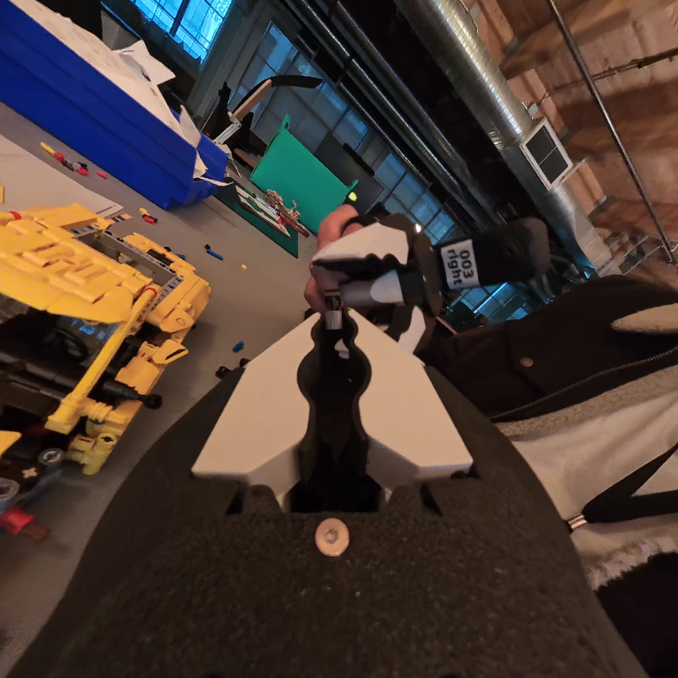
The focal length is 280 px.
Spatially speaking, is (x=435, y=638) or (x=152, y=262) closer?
(x=435, y=638)

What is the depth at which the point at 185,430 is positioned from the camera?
73 millimetres

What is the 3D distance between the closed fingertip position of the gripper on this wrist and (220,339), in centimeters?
17.8

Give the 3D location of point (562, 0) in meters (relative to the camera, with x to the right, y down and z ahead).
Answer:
(2.030, -3.073, 2.586)

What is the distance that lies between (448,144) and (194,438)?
5.98 meters

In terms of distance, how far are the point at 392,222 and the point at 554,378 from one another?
0.25 m

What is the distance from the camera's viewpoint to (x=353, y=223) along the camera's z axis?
227 millimetres

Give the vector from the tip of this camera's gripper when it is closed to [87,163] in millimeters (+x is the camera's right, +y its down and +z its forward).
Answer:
(-332, -218, 223)

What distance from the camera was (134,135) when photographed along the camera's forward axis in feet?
1.21

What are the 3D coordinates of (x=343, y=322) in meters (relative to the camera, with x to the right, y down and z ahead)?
(0.002, -0.008, 0.130)

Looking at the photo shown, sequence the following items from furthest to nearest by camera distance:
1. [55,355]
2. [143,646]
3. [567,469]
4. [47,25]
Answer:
[47,25] → [567,469] → [55,355] → [143,646]

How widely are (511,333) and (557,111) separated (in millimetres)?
4869

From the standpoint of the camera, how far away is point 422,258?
231 mm

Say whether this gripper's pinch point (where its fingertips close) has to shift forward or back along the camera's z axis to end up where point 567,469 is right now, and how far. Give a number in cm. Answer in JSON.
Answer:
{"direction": "forward", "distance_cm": 10.2}

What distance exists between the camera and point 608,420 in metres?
0.26

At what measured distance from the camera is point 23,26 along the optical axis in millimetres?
307

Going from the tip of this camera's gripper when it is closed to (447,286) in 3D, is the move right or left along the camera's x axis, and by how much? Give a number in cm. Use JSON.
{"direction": "right", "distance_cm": 10.1}

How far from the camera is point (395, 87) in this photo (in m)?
4.49

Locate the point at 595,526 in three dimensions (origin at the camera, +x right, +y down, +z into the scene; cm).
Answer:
(19.6, 14.3, 21.7)

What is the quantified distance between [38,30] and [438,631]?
576 mm

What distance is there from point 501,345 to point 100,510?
406 mm

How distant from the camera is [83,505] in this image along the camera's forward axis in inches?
5.07

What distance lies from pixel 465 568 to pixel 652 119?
15.059 feet

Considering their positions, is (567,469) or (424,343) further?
(567,469)

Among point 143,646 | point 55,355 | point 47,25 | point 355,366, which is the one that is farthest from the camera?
point 47,25

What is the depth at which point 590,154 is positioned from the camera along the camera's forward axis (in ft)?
10.81

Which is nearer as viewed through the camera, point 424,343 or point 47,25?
point 424,343
